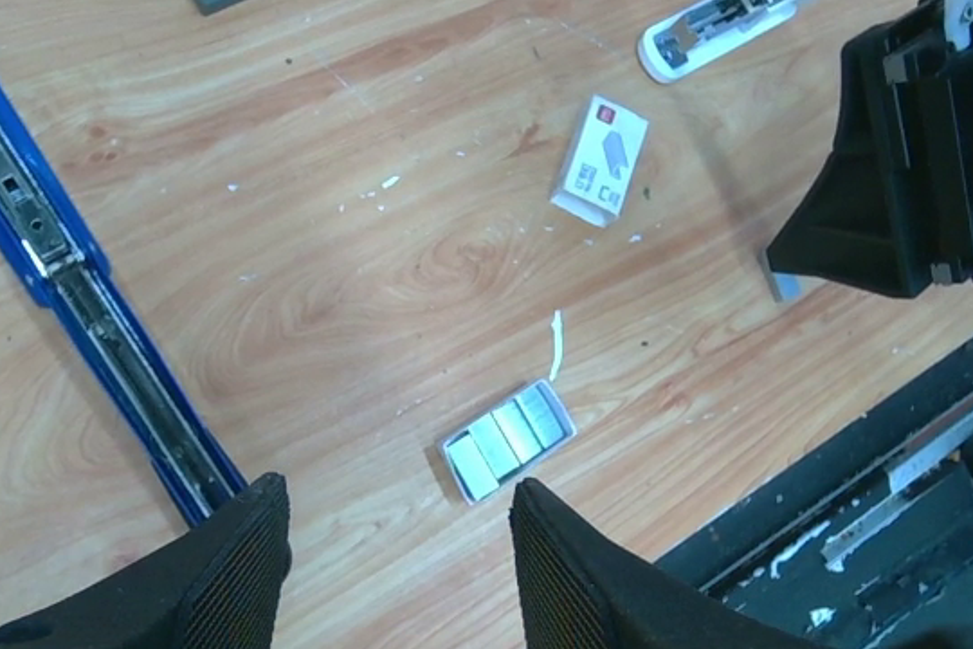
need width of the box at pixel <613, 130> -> approximately 3.2cm
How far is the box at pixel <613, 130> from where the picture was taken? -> approximately 36.8cm
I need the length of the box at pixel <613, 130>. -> approximately 5.7cm
